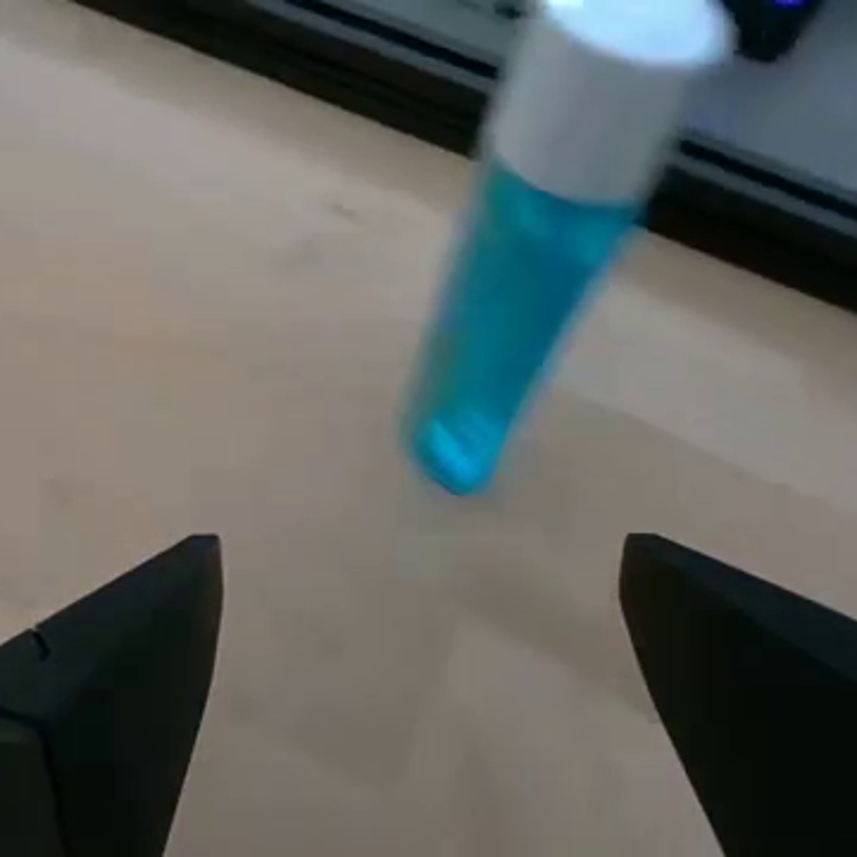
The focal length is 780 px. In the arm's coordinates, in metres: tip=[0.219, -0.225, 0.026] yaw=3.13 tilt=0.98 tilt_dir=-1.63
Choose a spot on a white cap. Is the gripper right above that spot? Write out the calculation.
White cap: pixel (610, 55)
Spot straight below the gripper: (392, 651)
Error right in the picture ≈ 0.016 m
Error up in the picture ≈ 0.035 m
Picture right, in the arm's axes = (cos(yaw), sin(yaw)) = (cos(3.13), sin(3.13)) = (-1.000, 0.012)
Picture up, in the arm's axes = (-sin(yaw), cos(yaw)) = (-0.012, -1.000)
Move = error right * picture right + error up * picture up = 0.016 * (-1.000, 0.012) + 0.035 * (-0.012, -1.000) = (-0.016, -0.035) m
Goal = tip + move = (0.219, -0.225) + (-0.016, -0.035) = (0.203, -0.260) m
Length of the move = sqrt((-0.016)^2 + (-0.035)^2) = 0.038 m
Lined up (within 0.02 m)? 0.038 >= 0.02, so no
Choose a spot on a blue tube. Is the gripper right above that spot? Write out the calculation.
Blue tube: pixel (541, 241)
Spot straight below the gripper: (392, 651)
Error right in the picture ≈ 0.015 m
Error up in the picture ≈ 0.035 m
Picture right, in the arm's axes = (cos(yaw), sin(yaw)) = (cos(3.13), sin(3.13)) = (-1.000, 0.012)
Picture up, in the arm's axes = (-sin(yaw), cos(yaw)) = (-0.012, -1.000)
Move = error right * picture right + error up * picture up = 0.015 * (-1.000, 0.012) + 0.035 * (-0.012, -1.000) = (-0.015, -0.035) m
Goal = tip + move = (0.219, -0.225) + (-0.015, -0.035) = (0.204, -0.260) m
Length of the move = sqrt((-0.015)^2 + (-0.035)^2) = 0.038 m
Lined up (within 0.02 m)? 0.038 >= 0.02, so no
